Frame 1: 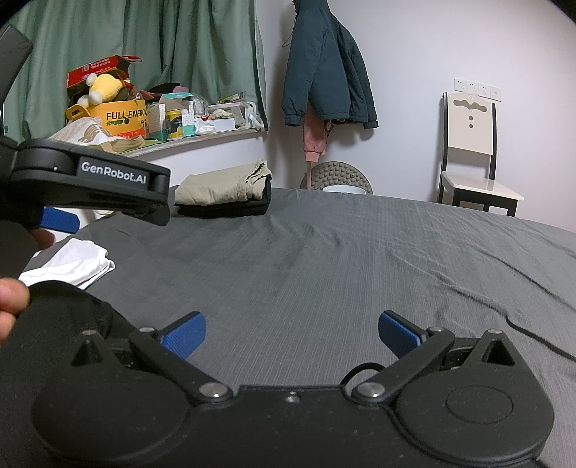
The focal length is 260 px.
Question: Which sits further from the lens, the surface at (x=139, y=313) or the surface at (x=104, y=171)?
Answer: The surface at (x=139, y=313).

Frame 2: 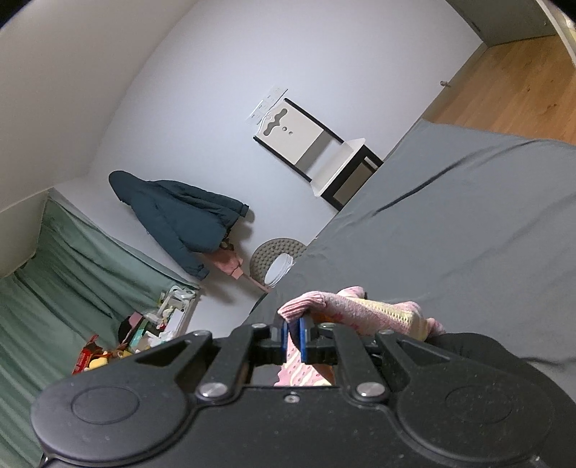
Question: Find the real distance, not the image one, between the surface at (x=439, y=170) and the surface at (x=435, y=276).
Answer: 26.7 cm.

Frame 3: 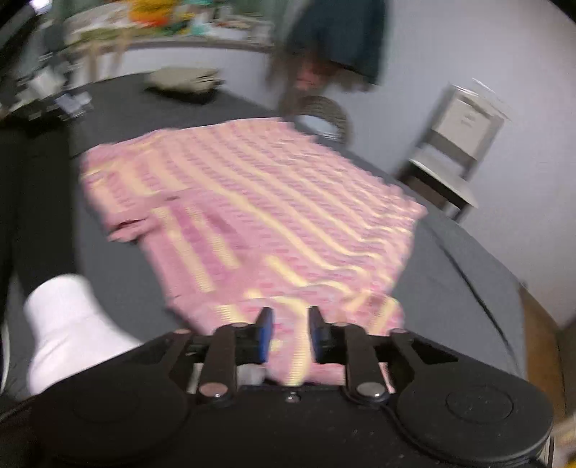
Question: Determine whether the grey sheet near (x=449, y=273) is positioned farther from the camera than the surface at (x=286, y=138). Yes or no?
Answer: No.

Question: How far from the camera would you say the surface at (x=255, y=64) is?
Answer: 123.5 cm.

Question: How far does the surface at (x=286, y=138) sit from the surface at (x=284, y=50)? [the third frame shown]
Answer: 121.0 cm.

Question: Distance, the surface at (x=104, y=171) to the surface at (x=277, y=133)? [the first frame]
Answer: 157.0 cm.

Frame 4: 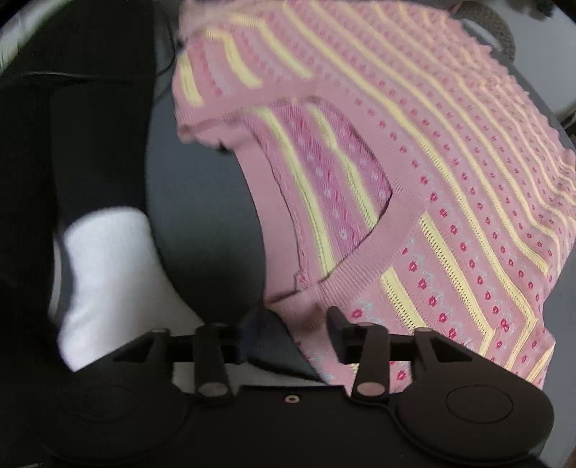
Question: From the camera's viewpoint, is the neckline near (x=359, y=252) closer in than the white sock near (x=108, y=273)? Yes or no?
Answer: No.

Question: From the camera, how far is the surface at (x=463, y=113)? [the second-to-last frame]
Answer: 117.2 cm.

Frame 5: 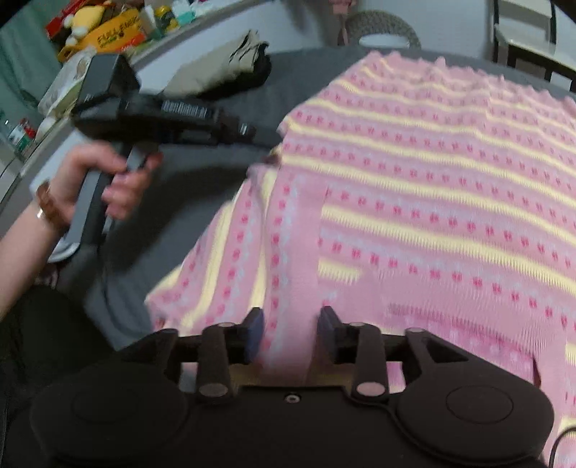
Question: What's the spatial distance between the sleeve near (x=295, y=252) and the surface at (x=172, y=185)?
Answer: 22.0 cm.

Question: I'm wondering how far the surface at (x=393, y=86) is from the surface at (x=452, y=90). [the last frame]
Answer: 8.4 cm.

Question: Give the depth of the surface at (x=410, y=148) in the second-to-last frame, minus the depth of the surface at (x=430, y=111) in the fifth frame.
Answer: -3.8 cm.

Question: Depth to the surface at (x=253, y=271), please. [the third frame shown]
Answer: 31.8 cm.

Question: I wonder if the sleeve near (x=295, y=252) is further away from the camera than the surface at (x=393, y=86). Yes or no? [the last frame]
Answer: No.

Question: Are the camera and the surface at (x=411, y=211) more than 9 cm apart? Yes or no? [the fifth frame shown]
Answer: Yes.

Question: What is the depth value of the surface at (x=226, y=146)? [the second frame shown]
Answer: 170.5 cm.

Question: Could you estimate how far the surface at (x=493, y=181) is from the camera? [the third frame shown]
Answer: 135.3 cm.

